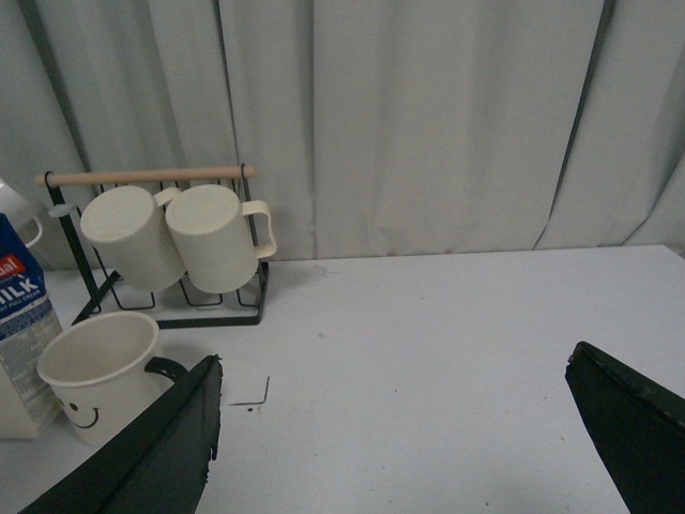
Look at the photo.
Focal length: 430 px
1. If the end effector should aim straight at the cup at pixel <99, 364>, what in-plane move is needed?
242 millimeters to the left; 218 millimeters down
2. Is the cup at pixel <99, 364> beyond where the jaws end up after a 100 millimeters advance along their pointing direction? True or false?
True
3. tcp to the rack at pixel <233, 176> along the approach axis, how far
~388 millimeters
4. Estimate the left/right move needed to align the gripper with the rack at pixel <233, 176>.
132 millimeters to the left
